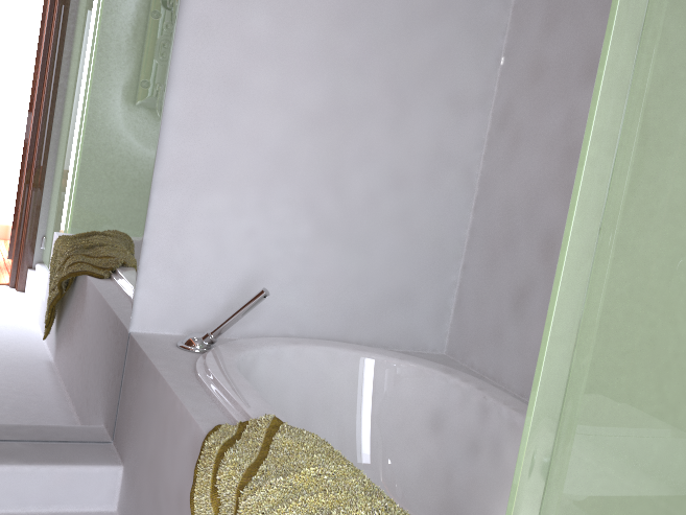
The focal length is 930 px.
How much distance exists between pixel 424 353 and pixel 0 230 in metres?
1.36

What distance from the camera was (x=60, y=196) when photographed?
8.12 feet

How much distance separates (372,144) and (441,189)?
0.94 feet

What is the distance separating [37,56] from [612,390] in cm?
191

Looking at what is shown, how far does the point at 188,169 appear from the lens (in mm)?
2619

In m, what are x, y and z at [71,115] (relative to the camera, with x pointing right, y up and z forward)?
(-0.71, 0.37, 2.45)

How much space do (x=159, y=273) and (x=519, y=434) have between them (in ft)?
3.58

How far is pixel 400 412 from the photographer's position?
8.94 ft

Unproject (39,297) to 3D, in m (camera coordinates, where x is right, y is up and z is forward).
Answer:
(-0.81, -0.11, 2.50)

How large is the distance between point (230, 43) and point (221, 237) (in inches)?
21.7

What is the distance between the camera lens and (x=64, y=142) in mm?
2452

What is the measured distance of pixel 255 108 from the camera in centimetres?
266

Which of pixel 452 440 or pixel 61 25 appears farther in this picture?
pixel 452 440

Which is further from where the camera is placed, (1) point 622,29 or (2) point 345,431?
(2) point 345,431

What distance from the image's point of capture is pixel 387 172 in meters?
2.87

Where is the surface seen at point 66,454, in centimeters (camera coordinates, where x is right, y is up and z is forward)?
(-74, -53, 253)

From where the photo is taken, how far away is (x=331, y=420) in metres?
2.72

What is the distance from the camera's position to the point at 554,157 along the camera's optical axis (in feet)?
8.71

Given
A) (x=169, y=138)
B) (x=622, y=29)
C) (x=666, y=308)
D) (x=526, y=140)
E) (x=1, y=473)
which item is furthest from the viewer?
(x=526, y=140)

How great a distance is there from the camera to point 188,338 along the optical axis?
2565 millimetres

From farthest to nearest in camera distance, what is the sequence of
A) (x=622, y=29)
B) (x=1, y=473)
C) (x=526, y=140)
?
(x=526, y=140)
(x=1, y=473)
(x=622, y=29)

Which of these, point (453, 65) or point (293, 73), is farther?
point (453, 65)

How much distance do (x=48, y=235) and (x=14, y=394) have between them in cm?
44
